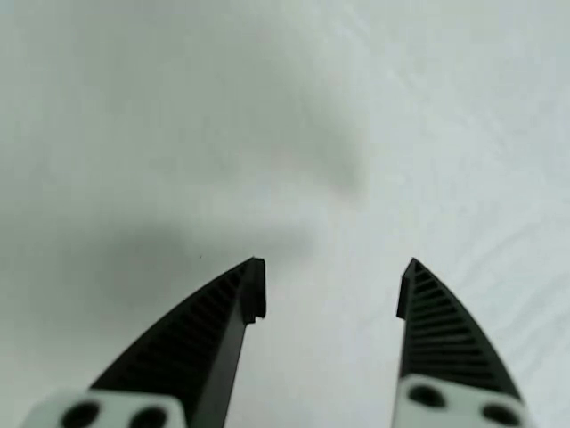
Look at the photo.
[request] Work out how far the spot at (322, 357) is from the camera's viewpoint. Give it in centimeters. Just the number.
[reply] 17
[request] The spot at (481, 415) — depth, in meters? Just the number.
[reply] 0.07
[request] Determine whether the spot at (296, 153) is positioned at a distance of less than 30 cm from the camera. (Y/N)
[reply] Y
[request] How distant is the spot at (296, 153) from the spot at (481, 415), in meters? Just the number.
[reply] 0.11
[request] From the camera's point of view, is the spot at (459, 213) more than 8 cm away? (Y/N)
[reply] Y
